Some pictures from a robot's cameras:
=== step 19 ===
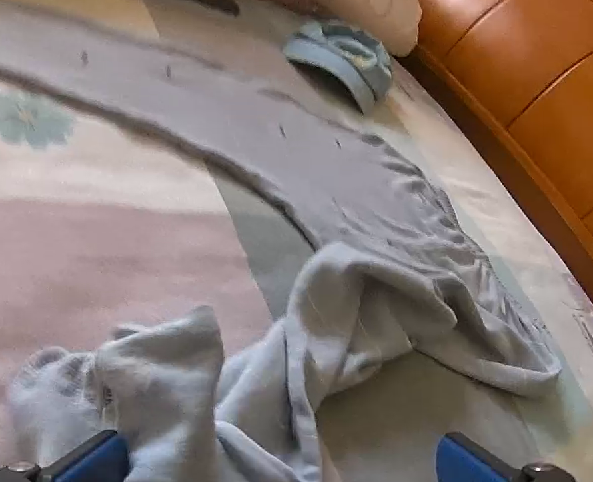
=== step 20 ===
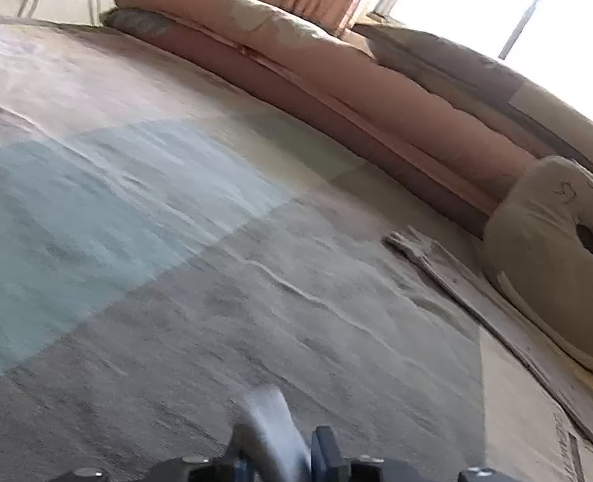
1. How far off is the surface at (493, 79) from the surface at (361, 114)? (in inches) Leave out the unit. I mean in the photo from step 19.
20.3
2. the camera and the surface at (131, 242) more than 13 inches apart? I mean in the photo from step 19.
No
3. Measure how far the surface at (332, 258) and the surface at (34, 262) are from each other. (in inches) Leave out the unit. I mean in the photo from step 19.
6.3
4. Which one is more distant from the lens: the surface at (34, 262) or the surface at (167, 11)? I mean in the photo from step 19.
surface at (167, 11)
